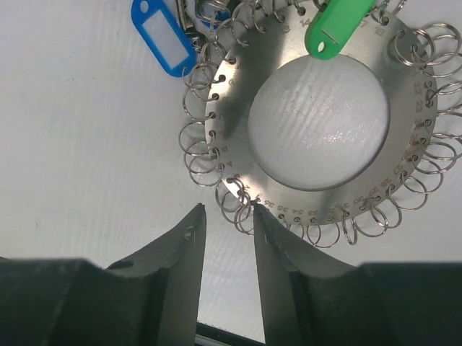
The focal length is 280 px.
**If this photo were printed across a two-page spread, which page would the green-tagged key at (x=330, y=29) be on, left or right?**
right

**Is the green-tagged key at (x=330, y=29) in the direction the gripper goes when it moves left in the camera image?**
no

